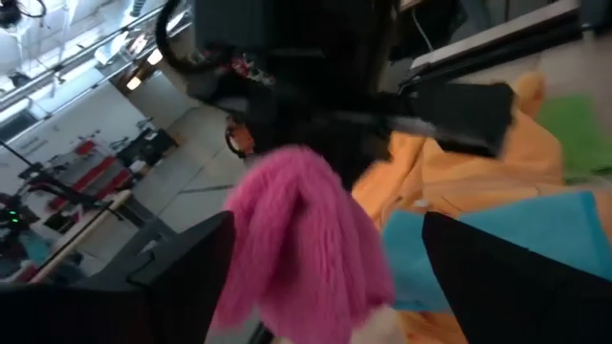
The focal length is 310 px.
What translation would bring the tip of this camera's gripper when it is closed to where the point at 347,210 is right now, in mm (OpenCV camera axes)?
(4, -6, 6)

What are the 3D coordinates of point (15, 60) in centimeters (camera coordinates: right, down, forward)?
(-345.2, -134.7, 362.0)

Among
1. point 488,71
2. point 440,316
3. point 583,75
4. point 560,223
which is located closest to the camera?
point 560,223

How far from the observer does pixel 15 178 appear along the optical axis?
351.5cm

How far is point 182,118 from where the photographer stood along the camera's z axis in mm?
4626

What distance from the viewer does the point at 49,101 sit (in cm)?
393.3

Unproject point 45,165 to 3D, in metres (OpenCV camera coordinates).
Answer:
(-3.329, -0.113, 3.873)

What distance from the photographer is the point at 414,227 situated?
26.5 cm

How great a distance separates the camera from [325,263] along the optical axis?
0.353 ft

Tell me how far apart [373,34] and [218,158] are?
14.594ft

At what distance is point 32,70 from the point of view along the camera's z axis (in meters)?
3.761

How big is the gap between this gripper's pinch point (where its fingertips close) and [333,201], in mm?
10

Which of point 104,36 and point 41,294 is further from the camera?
point 104,36

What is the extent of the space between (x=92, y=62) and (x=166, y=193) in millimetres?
2052

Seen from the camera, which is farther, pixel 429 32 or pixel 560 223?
pixel 429 32

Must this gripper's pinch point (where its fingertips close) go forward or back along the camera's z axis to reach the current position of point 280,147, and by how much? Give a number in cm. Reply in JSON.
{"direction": "forward", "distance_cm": 5.6}

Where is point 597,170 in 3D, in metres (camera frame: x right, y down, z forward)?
(0.288, -0.004, 0.306)

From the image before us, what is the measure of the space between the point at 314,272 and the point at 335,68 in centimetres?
9.7

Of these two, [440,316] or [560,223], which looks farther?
[440,316]

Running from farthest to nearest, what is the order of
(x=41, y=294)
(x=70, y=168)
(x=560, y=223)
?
(x=70, y=168) > (x=560, y=223) > (x=41, y=294)

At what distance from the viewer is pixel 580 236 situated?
0.578 ft

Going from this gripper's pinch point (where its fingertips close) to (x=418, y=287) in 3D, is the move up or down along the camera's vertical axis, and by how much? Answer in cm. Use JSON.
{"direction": "down", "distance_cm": 6.2}

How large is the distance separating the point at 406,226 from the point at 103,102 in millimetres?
5060

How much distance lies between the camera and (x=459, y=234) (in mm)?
89

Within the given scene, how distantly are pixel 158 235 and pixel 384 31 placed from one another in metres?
2.639

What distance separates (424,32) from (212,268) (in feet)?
8.258

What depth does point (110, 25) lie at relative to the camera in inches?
158.75
